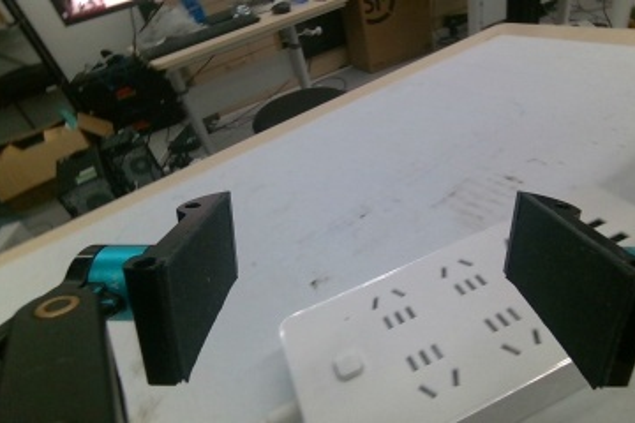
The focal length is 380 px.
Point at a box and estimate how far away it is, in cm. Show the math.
Location: (387, 25)
Edge pixels: (348, 36), (431, 36)
Span in pixels = 431 - 348 = 83 px
Physical span: about 58.1 cm
Depth = focal length * physical span / span in pixels = 380 * 58.1 / 83 = 266.0 cm
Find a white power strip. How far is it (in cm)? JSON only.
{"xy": [429, 348], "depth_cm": 17.9}
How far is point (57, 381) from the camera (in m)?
0.05
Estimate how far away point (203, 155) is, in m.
2.06
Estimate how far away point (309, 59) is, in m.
2.66
